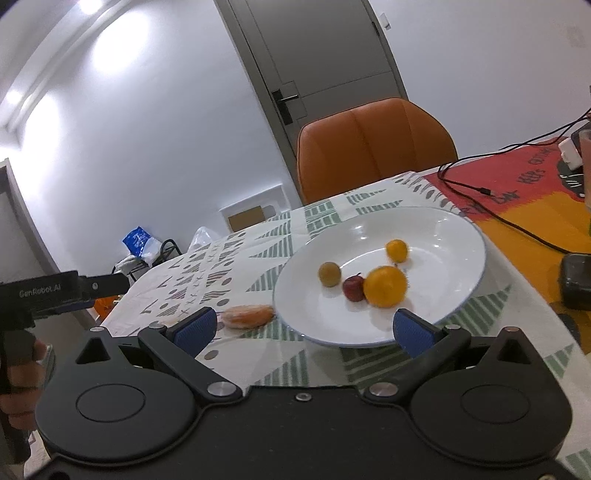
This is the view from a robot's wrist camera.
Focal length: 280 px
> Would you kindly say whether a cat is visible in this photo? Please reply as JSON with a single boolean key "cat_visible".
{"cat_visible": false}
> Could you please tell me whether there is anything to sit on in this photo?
Yes, there is.
> Any idea how far the brownish-green round fruit at pixel [330, 273] is from the large orange at pixel [384, 287]? Round it.
The 3D distance between the brownish-green round fruit at pixel [330, 273] and the large orange at pixel [384, 287] comes to 8 cm.
> How far does the small yellow-orange fruit at pixel [396, 250] lie from the point of view of this shot? Round it.
Measured from the camera, the small yellow-orange fruit at pixel [396, 250] is 28 cm away.
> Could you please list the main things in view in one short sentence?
I can see a white plate with four round fruits, a patterned tablecloth, a brown chair, a grey door, a black cable and part of a hand.
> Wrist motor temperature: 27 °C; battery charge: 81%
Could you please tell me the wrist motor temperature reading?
It is 27 °C.
